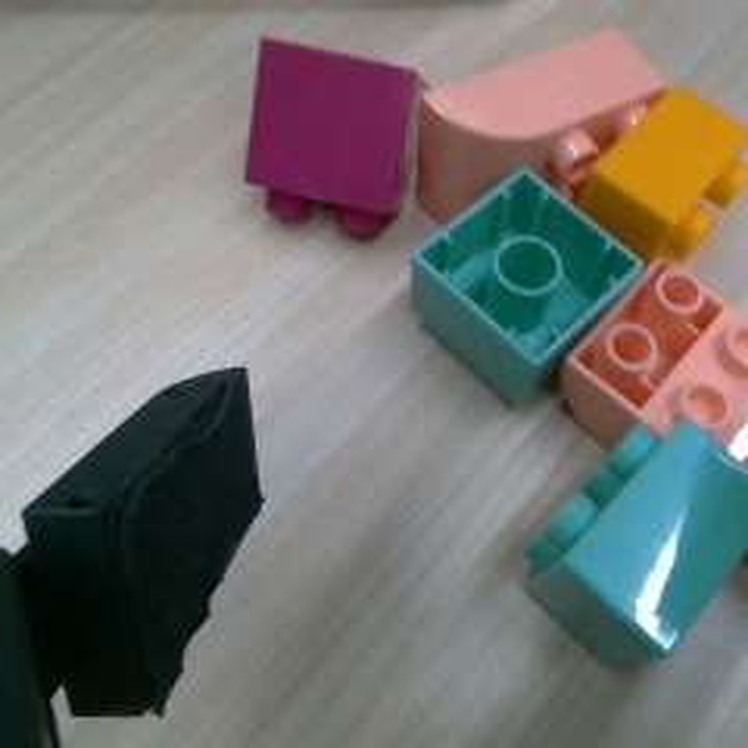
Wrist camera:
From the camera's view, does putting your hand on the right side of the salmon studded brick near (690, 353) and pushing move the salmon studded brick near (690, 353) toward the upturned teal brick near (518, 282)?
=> yes
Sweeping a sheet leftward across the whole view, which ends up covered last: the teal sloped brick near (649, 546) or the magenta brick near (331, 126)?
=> the magenta brick
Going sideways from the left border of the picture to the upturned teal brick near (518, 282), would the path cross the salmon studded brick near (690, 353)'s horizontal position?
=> no
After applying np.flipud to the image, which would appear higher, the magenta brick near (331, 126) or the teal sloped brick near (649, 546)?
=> the teal sloped brick
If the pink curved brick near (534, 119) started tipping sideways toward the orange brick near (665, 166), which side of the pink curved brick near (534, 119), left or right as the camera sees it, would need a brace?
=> right
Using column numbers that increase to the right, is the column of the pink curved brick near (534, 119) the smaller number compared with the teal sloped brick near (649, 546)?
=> yes
